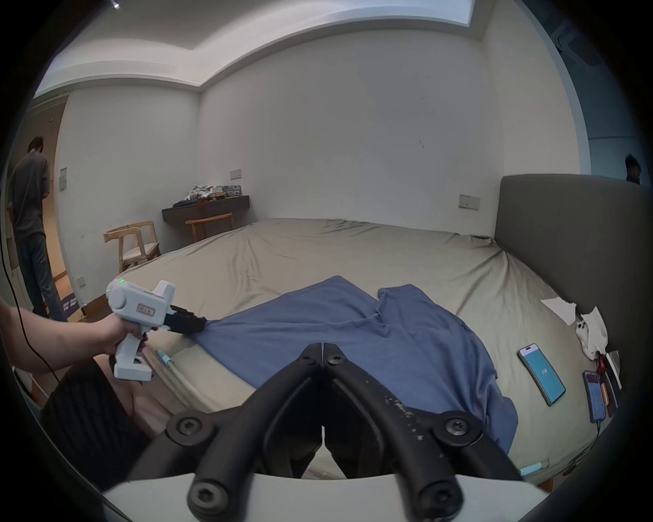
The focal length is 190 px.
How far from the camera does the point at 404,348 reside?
0.338 meters

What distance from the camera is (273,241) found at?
1020 millimetres

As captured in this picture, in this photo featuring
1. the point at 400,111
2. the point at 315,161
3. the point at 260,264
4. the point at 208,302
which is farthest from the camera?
the point at 315,161

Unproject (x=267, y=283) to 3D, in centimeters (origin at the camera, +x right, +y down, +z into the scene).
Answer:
(-18.7, 7.0, 59.2)

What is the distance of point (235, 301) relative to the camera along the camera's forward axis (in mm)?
492

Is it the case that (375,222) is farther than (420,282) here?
Yes

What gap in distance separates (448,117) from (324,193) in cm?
116.8

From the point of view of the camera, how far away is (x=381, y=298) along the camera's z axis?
1.653 ft

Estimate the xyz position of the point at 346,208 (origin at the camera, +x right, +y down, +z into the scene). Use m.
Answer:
(0.162, -0.428, 1.507)

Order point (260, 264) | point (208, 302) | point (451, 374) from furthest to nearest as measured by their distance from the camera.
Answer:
1. point (260, 264)
2. point (208, 302)
3. point (451, 374)

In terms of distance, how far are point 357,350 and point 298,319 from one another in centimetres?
15.9

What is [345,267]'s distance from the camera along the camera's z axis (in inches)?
27.49

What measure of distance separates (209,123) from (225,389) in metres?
2.640

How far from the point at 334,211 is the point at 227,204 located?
38.96 inches

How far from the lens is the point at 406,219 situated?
136.2 centimetres

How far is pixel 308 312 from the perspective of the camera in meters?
0.453

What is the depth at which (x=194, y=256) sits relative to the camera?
2.765 ft

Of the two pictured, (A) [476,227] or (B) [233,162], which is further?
(B) [233,162]

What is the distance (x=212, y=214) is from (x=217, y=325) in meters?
1.415

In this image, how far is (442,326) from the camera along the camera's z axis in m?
0.382

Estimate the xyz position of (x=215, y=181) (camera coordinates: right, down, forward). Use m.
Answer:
(-1.289, -0.935, 1.891)

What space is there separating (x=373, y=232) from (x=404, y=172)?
0.546 m

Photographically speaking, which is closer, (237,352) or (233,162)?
(237,352)
